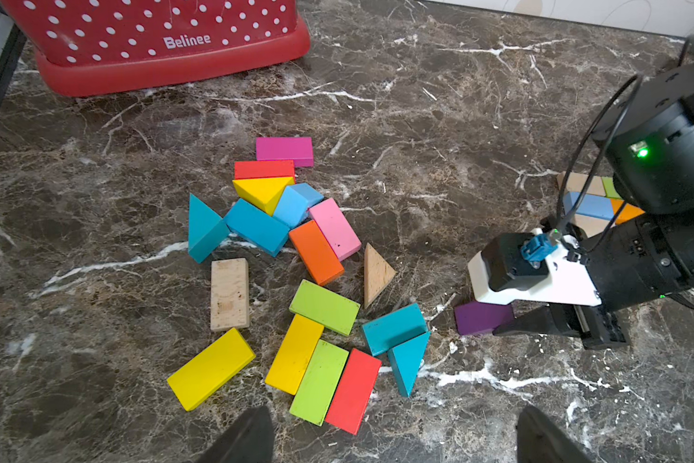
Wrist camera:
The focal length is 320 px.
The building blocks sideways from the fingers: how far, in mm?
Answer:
73 millimetres left.
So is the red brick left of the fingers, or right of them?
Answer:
Left.
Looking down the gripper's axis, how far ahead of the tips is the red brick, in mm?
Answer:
132 millimetres.
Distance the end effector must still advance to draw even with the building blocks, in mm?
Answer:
218 millimetres.
